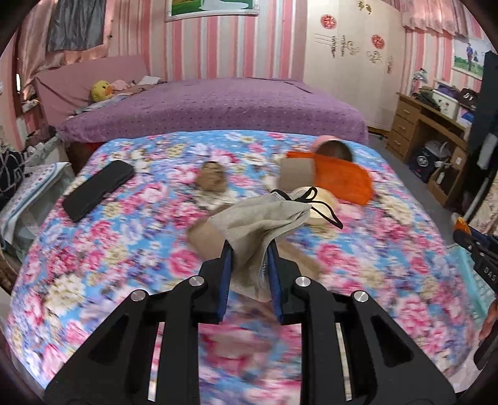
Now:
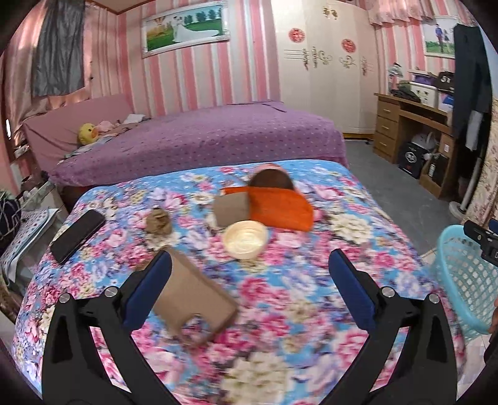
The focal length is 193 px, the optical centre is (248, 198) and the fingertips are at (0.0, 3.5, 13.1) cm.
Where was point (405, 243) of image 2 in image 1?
[436, 232]
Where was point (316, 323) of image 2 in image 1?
[386, 289]
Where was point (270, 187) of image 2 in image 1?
[334, 158]
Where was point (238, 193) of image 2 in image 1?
[303, 158]
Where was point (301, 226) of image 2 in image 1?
[359, 200]
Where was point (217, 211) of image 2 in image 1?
[281, 173]
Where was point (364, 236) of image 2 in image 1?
[408, 219]
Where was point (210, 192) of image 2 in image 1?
[262, 155]
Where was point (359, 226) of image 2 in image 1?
[404, 209]
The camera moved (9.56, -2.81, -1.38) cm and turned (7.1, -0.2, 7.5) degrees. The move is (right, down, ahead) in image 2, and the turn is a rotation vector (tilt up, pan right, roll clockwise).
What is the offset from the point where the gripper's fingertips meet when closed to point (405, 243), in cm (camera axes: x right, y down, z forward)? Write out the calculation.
Match in image 1: (436, 232)
Lens distortion: too large to triangulate
Estimated depth: about 21.5 cm
Right of the camera: about 23.9 cm
Down from the camera: about 6.9 cm
Offset = (right, down, depth) - fingertips = (23.9, 6.9, 21.5) - (0.0, 3.5, 13.1) = (23.9, 3.4, 8.4) cm
Between the fingers? no
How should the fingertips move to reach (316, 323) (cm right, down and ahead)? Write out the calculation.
Match in image 1: (386, 289)
Lens distortion: too large to triangulate
Estimated depth: about 15.7 cm
Right of the camera: about 6.9 cm
Down from the camera: about 12.7 cm
Offset = (right, down, depth) - fingertips = (6.9, 12.7, 15.7) - (0.0, 3.5, 13.1) = (6.9, 9.2, 2.6) cm
Between the fingers? no
